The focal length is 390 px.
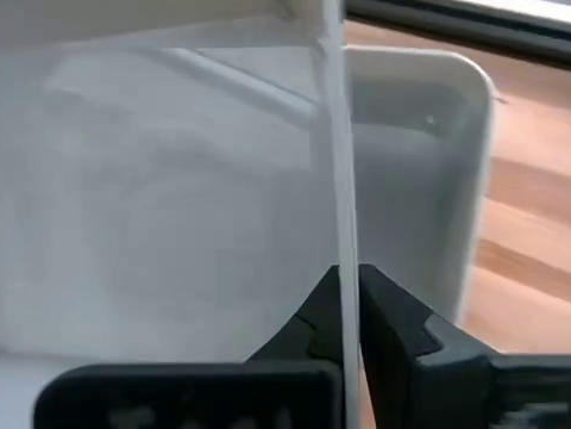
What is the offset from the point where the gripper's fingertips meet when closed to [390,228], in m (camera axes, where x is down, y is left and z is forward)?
(-0.010, -0.047, 0.130)

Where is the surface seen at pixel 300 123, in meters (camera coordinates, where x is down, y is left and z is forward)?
(-0.039, -0.007, 0.163)

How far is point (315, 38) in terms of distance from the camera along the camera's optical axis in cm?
16.1

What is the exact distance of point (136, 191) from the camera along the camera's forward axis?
183 millimetres

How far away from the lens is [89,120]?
7.33 inches

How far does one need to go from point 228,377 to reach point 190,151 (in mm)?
152

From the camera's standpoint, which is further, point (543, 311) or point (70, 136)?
point (543, 311)

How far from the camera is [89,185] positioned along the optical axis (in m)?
0.188

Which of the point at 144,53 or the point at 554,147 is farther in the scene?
the point at 554,147

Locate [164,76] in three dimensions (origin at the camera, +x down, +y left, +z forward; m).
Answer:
(-0.062, 0.054, 0.177)

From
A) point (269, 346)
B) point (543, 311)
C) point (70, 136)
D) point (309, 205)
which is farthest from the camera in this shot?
point (543, 311)

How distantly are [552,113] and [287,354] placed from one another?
0.264 meters

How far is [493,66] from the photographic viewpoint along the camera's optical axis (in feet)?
0.831

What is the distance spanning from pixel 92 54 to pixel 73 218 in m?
0.077

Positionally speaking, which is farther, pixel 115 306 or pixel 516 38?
pixel 516 38

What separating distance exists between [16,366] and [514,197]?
29.3cm

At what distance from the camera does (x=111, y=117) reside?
184mm

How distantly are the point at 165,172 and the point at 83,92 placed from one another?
2.16 inches

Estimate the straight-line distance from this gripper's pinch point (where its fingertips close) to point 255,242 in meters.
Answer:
0.070

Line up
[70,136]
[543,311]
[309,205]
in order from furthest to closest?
[543,311] → [70,136] → [309,205]

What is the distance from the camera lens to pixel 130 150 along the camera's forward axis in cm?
18.3

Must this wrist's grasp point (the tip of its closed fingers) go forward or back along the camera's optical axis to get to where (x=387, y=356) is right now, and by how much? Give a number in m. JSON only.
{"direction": "back", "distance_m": 0.038}

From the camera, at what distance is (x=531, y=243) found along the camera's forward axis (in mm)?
228

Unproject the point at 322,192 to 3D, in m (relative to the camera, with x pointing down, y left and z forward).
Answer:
(-0.009, -0.016, 0.162)

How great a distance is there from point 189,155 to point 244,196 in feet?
0.103

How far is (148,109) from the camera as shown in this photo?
180 millimetres

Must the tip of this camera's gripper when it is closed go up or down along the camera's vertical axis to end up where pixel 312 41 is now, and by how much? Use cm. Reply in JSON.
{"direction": "up", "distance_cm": 9.2}
